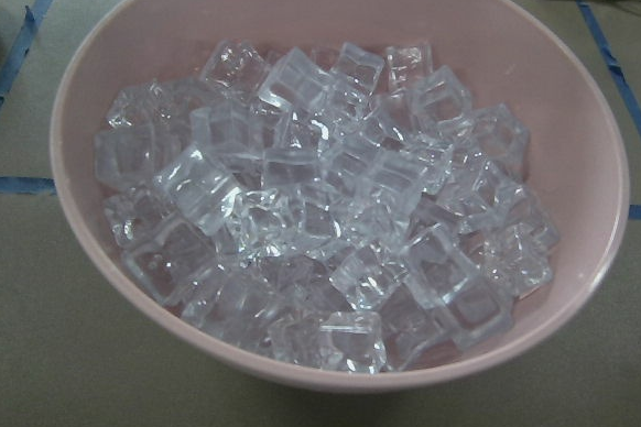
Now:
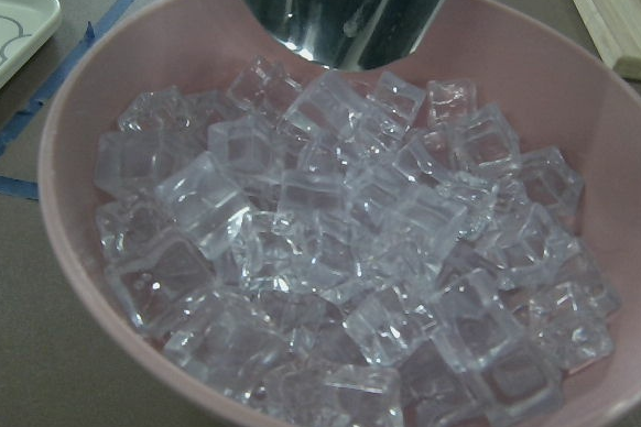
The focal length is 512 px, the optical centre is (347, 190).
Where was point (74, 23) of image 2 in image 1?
[10, 9]
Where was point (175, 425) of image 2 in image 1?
[205, 364]
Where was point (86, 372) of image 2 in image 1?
[117, 336]
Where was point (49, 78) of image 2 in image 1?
[1, 71]
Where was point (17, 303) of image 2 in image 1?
[37, 288]
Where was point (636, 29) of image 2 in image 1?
out of view
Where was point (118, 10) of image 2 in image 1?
out of view
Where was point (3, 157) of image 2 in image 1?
out of view
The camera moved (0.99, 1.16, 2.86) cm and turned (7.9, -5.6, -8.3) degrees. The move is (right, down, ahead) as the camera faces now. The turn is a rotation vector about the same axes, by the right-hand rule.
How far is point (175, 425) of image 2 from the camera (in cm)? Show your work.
Match in image 1: (205, 364)
Lens distortion: small
Without the rotation = (205, 364) rotated by (-7.9, 5.6, 8.3) degrees = (222, 421)
Parallax in x = 222 - 175 = 47 px
Pixels from centre = 222 - 347 = -125 px
Depth = (focal length · move right - pixels from centre · move ahead) / parallax = (512 · 0.99 - (-125) · 2.86) / 47 = (506.88 - (-357.5)) / 47 = 864.38 / 47 = 18.4 cm
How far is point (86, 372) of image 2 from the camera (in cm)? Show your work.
Match in image 1: (117, 336)
Lens distortion: small
Without the rotation = (117, 336) rotated by (-7.9, 5.6, 8.3) degrees = (142, 376)
Parallax in x = 142 - 86 = 56 px
Pixels from centre = 142 - 347 = -205 px
Depth = (focal length · move right - pixels from centre · move ahead) / parallax = (512 · 0.99 - (-205) · 2.86) / 56 = (506.88 - (-586.3)) / 56 = 1093.18 / 56 = 19.5 cm
